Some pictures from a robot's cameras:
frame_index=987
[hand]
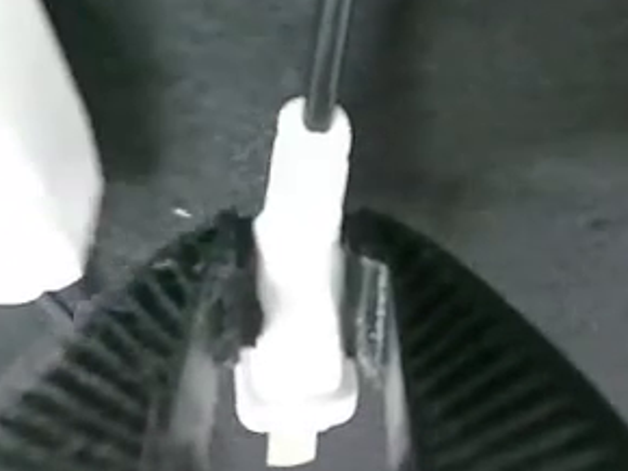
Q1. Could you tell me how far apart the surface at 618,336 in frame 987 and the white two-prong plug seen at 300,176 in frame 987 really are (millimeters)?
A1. 68 millimeters.

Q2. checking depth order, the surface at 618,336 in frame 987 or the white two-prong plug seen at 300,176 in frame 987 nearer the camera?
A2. The white two-prong plug seen at 300,176 in frame 987.

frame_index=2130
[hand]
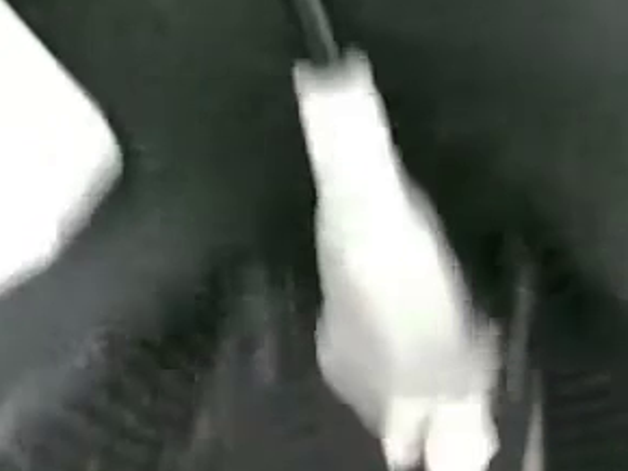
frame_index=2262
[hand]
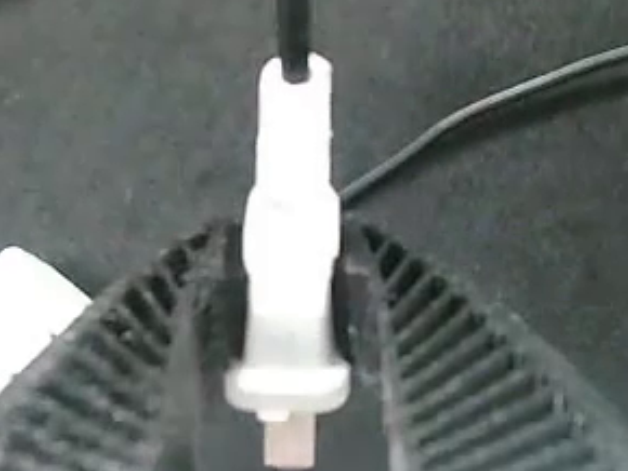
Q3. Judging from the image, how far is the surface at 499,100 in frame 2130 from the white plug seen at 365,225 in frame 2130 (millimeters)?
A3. 20 millimeters.

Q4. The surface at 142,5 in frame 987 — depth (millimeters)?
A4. 110 millimeters.

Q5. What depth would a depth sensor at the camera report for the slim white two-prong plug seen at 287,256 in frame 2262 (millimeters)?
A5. 122 millimeters.

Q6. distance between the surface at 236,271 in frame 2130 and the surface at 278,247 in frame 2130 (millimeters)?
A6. 6 millimeters.

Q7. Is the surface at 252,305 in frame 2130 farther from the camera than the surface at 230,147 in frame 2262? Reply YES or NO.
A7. NO.

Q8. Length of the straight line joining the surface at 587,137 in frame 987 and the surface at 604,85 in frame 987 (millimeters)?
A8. 9 millimeters.

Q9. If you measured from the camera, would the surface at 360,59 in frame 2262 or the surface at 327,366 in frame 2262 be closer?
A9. The surface at 327,366 in frame 2262.

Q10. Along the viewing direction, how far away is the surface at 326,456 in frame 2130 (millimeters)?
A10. 144 millimeters.

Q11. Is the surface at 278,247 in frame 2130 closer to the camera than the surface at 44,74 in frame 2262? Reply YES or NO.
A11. YES.

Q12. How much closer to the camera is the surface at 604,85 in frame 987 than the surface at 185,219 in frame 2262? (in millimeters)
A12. 134 millimeters.

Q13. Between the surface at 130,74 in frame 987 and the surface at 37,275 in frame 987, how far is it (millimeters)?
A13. 27 millimeters.

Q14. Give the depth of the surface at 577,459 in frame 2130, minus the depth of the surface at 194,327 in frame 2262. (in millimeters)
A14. -20 millimeters.

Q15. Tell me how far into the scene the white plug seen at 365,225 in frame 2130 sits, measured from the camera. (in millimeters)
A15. 107 millimeters.

